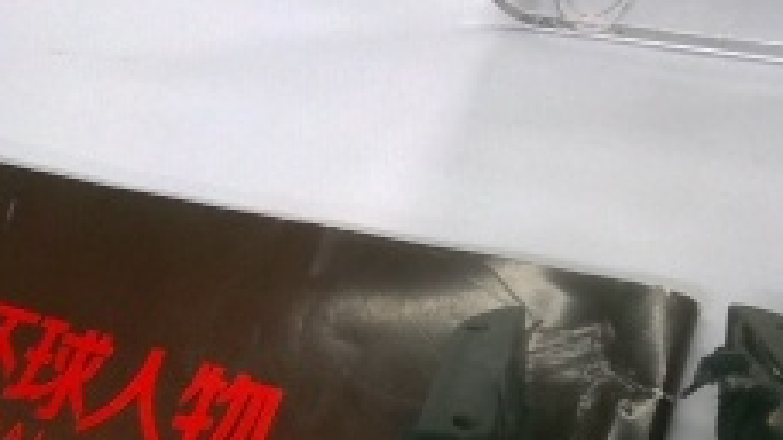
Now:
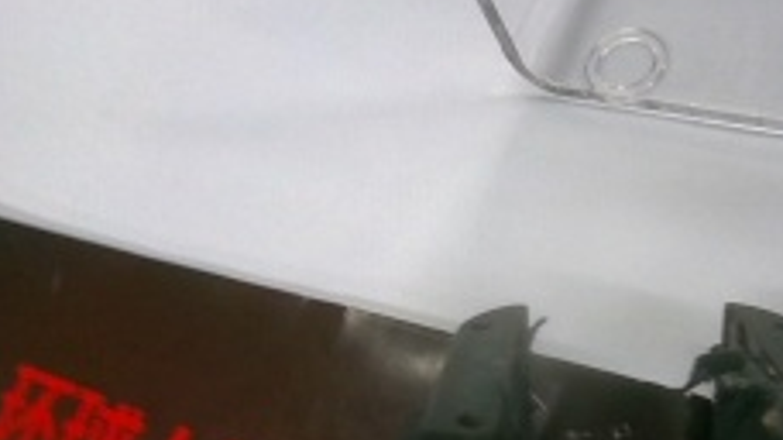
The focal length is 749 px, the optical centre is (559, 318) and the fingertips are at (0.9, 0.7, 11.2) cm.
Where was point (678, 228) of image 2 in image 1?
[651, 145]
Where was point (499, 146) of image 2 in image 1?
[474, 74]
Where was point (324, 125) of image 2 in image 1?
[292, 56]
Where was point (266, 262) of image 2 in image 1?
[236, 187]
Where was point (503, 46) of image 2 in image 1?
out of view
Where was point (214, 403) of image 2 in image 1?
[189, 324]
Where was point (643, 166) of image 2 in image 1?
[615, 90]
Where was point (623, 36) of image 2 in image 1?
out of view
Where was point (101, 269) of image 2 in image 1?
[58, 200]
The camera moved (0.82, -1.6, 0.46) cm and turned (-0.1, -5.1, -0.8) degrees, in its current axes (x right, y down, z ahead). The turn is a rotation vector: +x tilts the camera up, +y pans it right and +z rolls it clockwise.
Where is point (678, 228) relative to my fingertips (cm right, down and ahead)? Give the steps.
Same point in image 1: (651, 145)
Lens distortion: small
Without the rotation = (651, 145) rotated by (0.1, 5.1, 0.8) degrees = (722, 143)
Parallax in y = 143 - 228 = -85 px
Pixels from centre = 143 - 318 = -175 px
Depth = (focal length × move down - pixels from centre × move ahead) / parallax = (749 × (-1.6) - (-175) × 0.46) / (-85) = (-1198.4 - (-80.5)) / (-85) = -1117.9 / (-85) = 13.2 cm
Right of the camera = (x - centre x) × depth / focal length = (678 - 559) × 13.2 / 749 = 2.1 cm
Down from the camera = (y - centre y) × depth / focal length = (228 - 318) × 13.2 / 749 = -1.6 cm
Offset = (right, down, depth) - fingertips = (2.1, -1.6, 13.2) - (0.9, 0.7, 11.2) = (1.2, -2.3, 2.0) cm
Would the fingertips close on that exact spot? no
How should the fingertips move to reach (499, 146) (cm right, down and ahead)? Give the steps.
Same point in image 1: (474, 74)
Lens distortion: small
Without the rotation = (474, 74) rotated by (0.1, 5.1, 0.8) degrees = (544, 73)
Parallax in y = 73 - 146 = -73 px
Pixels from centre = 73 - 318 = -245 px
Depth = (focal length × move down - pixels from centre × move ahead) / parallax = (749 × (-1.6) - (-245) × 0.46) / (-73) = (-1198.4 - (-112.7)) / (-73) = -1085.7 / (-73) = 14.9 cm
Right of the camera = (x - centre x) × depth / focal length = (499 - 559) × 14.9 / 749 = -1.2 cm
Down from the camera = (y - centre y) × depth / focal length = (146 - 318) × 14.9 / 749 = -3.4 cm
Offset = (right, down, depth) - fingertips = (-1.2, -3.4, 14.9) - (0.9, 0.7, 11.2) = (-2.1, -4.1, 3.7) cm
Would the fingertips close on that exact spot? no
